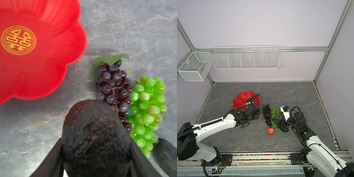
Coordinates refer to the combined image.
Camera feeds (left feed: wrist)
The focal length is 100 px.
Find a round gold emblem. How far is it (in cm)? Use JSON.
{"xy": [18, 40], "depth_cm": 19.8}
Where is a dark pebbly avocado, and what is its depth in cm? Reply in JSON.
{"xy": [92, 122], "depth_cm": 7.0}
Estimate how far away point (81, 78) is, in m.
0.223
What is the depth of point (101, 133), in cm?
6.8
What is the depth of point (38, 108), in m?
0.190
